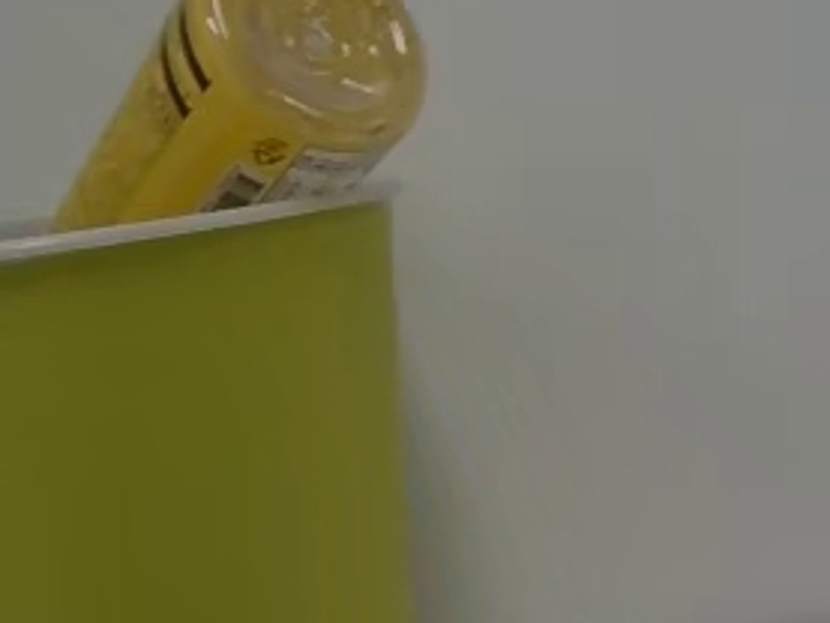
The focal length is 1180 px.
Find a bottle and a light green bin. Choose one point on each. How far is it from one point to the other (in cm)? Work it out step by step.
Bottle: at (265, 64), depth ≈ 27.8 cm
Light green bin: at (157, 531), depth ≈ 30.5 cm
Offset across the image ≈ 11.7 cm
Depth offset = 30.5 - 27.8 = 2.7 cm
Distance = √(offset across the image² + depth offset²) = √(11.7² + 2.7²) = 12.0 cm
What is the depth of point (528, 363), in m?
0.48
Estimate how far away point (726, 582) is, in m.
0.54
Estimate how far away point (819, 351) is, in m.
0.51
